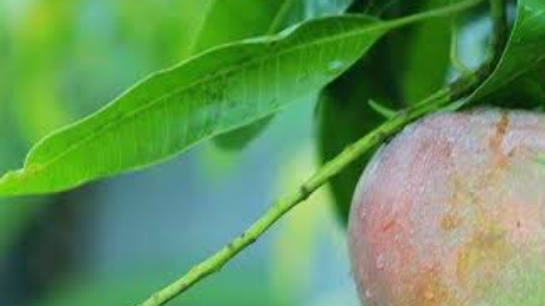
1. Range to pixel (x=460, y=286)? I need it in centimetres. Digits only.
69
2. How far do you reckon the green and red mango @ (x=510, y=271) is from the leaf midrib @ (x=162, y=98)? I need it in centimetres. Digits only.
11
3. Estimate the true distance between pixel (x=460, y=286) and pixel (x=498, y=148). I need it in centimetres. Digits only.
4
